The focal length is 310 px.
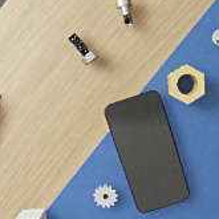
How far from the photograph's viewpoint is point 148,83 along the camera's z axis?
36.4cm

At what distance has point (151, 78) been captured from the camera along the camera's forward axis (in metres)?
0.363

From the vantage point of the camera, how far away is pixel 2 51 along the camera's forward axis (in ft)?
1.224

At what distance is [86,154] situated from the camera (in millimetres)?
380

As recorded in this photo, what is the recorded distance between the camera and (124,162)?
0.367m

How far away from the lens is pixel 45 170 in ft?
1.264

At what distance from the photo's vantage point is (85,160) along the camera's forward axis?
0.381 m

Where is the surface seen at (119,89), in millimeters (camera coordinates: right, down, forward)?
(12, -23, 370)

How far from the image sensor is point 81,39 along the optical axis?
1.201 ft

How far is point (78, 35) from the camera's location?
366 millimetres
